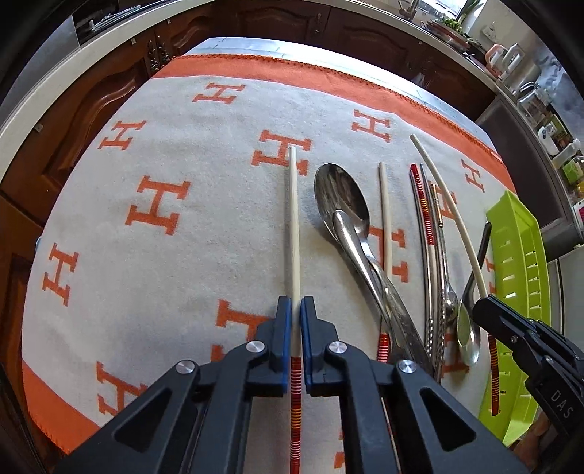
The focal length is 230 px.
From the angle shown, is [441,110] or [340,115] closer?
[340,115]

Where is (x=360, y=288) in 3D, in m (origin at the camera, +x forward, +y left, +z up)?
(0.148, -0.047, -0.028)

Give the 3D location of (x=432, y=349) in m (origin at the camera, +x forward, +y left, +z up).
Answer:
(0.135, -0.109, -0.078)

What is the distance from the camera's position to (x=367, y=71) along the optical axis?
28.6cm

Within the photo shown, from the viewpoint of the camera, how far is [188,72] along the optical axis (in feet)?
0.691

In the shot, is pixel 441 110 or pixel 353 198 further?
pixel 441 110

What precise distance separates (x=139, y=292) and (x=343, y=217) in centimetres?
14.8

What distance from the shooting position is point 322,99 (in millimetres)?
216

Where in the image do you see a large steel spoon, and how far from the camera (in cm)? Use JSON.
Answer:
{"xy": [341, 198], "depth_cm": 15.1}

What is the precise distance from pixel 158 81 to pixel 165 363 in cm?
32.3

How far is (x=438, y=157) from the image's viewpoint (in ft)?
0.726

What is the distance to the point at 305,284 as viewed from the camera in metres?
0.143

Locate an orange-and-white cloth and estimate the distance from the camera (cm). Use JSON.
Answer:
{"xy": [164, 276], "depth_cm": 12.9}

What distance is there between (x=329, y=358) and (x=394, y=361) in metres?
0.087

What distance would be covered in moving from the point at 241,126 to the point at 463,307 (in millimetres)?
257

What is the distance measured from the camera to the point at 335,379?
0.069 meters

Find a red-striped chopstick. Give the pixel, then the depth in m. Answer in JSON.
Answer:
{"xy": [423, 208], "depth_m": 0.178}

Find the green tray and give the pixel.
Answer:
[518, 255]

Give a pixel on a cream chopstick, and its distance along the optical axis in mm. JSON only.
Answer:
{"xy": [385, 214], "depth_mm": 171}

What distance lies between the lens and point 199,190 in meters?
0.154

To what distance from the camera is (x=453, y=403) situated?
43 mm

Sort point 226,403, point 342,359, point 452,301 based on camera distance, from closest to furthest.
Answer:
point 226,403 < point 342,359 < point 452,301
